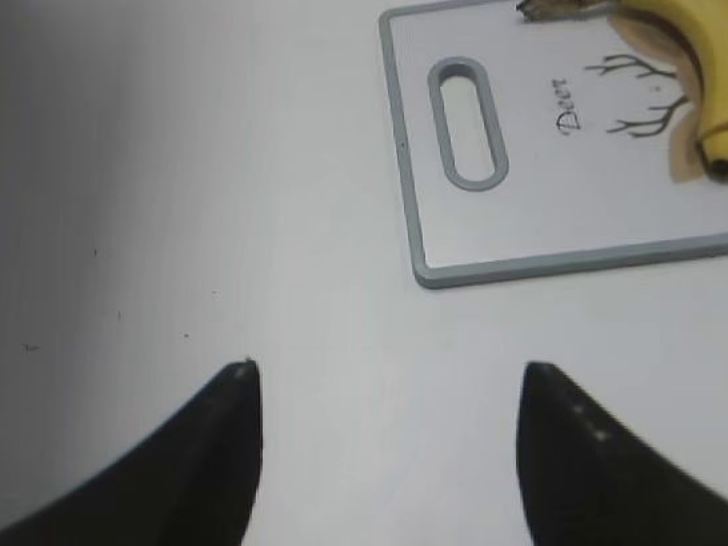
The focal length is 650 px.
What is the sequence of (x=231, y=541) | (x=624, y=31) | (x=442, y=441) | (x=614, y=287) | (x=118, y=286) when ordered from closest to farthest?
(x=231, y=541)
(x=442, y=441)
(x=614, y=287)
(x=118, y=286)
(x=624, y=31)

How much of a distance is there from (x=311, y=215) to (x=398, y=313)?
0.086 meters

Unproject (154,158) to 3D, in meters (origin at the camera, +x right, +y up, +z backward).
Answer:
(-0.141, 0.077, -0.440)

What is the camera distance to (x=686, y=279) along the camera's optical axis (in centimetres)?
36.4

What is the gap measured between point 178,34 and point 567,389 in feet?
1.538

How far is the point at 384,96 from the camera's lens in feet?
1.458

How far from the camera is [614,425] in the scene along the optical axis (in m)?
0.096

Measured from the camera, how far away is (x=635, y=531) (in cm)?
7.4

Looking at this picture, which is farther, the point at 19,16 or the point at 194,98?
the point at 19,16

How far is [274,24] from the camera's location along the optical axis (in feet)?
1.603

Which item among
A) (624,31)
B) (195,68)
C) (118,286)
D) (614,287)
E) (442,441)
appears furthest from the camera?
(195,68)

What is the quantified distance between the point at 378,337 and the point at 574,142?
17.6 centimetres

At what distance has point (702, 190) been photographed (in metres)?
0.382

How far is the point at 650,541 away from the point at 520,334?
0.291m

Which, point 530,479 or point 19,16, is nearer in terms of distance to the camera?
point 530,479

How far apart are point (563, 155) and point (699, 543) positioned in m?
0.360

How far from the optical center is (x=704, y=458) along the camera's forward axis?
320 mm

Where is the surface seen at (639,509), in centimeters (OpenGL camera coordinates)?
(3.1, -2.7, -7.6)

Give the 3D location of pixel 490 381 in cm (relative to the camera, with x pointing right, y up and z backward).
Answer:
(6.6, -5.6, -34.6)

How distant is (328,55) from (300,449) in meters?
0.278

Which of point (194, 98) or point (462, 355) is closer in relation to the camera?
point (462, 355)

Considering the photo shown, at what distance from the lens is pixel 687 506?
7.6 centimetres

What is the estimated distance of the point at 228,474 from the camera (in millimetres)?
99
